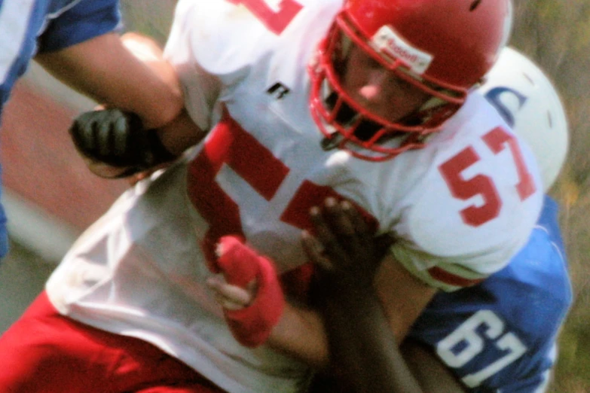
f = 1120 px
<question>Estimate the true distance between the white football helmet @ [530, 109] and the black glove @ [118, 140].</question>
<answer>It's about 2.2 feet.</answer>
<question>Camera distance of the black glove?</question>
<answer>About 4.9 feet.</answer>
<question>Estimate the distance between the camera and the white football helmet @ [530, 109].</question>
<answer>It's about 5.8 feet away.</answer>
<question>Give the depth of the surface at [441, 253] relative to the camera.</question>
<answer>The depth is 4.8 feet.</answer>
